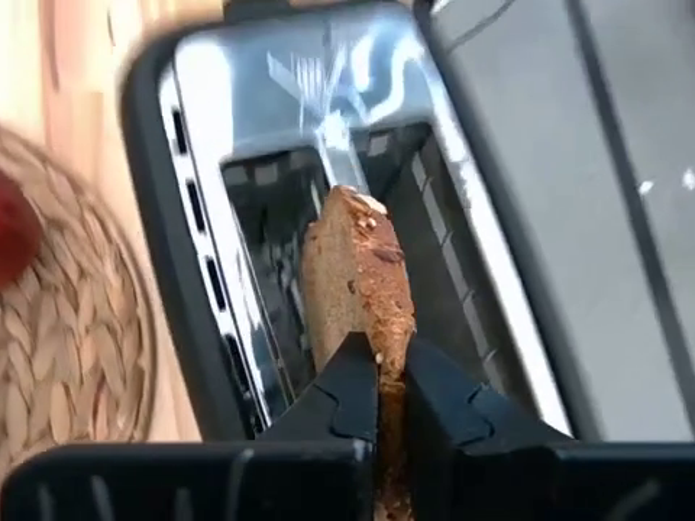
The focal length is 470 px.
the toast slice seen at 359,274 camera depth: 104 mm.
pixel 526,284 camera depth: 177 mm.
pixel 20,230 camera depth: 245 mm.
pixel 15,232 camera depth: 239 mm.
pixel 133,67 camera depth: 155 mm.
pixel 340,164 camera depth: 169 mm.
